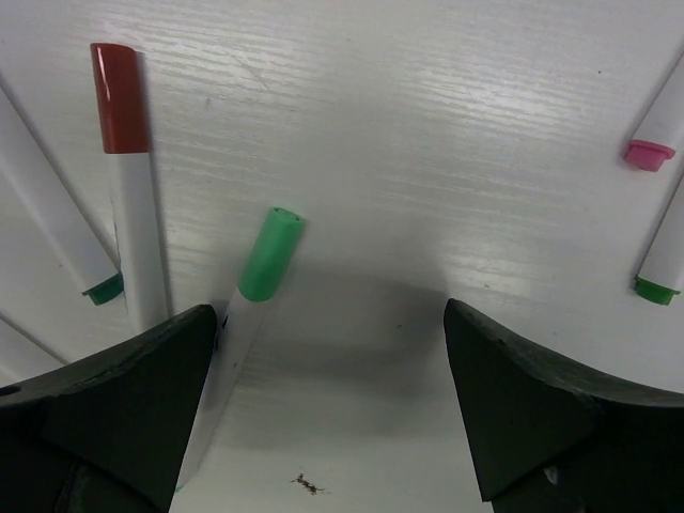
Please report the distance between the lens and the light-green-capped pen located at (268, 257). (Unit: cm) 13.9
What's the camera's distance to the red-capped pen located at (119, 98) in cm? 12.3
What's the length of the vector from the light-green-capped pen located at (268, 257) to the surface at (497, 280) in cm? 8.0
